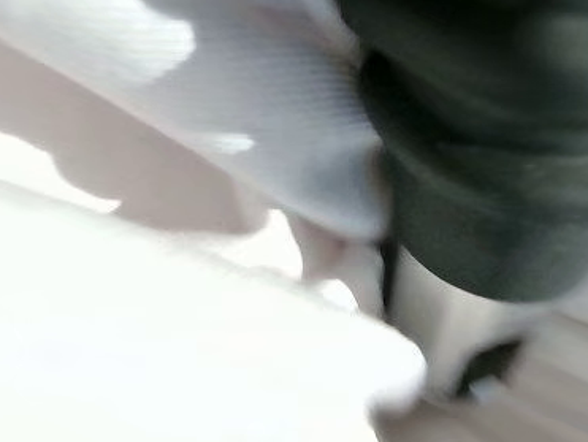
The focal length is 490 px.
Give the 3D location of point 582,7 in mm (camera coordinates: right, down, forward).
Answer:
(30, -22, 55)

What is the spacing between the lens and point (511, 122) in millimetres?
66

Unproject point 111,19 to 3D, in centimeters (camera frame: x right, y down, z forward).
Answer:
(-2.4, -2.7, 6.7)

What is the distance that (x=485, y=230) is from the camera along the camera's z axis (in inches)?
2.96

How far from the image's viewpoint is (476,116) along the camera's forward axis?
0.223ft

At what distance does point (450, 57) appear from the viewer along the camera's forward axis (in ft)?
0.212

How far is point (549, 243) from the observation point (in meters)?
0.076

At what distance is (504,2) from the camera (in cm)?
5.8

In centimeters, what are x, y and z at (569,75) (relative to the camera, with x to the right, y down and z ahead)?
(3.1, -1.6, 5.9)

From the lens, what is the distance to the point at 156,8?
6.8 cm

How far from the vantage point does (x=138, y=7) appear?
68 millimetres

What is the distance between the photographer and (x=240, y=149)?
6.7 centimetres
